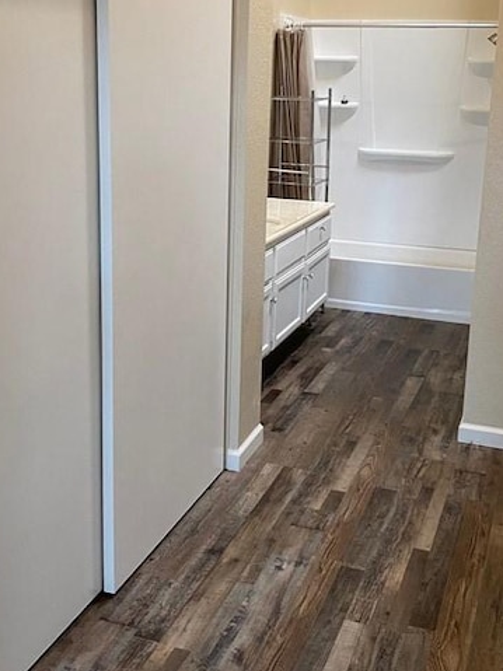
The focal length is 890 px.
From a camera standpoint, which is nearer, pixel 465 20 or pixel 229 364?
pixel 229 364

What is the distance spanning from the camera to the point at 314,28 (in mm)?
5855

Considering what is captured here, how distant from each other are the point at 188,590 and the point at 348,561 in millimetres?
528

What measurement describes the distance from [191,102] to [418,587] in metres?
1.64

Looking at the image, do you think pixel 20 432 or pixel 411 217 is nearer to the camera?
pixel 20 432

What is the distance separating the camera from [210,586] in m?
2.70

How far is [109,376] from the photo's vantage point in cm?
245

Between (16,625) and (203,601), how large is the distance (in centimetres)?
61

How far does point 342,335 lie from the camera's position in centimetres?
524

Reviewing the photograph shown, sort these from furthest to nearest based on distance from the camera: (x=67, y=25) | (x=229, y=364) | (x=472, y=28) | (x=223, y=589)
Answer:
(x=472, y=28)
(x=229, y=364)
(x=223, y=589)
(x=67, y=25)

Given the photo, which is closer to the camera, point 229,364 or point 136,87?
point 136,87

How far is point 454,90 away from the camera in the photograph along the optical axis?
564cm

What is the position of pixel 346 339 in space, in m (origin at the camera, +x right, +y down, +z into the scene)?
(0.55, 0.02, 5.16)

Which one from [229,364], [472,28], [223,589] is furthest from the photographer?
[472,28]

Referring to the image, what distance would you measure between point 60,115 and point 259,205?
128 centimetres

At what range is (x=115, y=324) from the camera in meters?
2.43

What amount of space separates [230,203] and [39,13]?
123 centimetres

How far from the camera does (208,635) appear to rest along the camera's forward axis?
2481 mm

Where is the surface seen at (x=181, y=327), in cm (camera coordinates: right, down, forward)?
(-22, -3, 285)

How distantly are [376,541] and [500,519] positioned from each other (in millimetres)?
496

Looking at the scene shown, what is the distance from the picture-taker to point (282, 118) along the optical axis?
17.9ft

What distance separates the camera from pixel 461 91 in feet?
18.4

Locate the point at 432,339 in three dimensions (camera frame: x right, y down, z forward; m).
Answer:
(1.06, 0.02, 5.21)
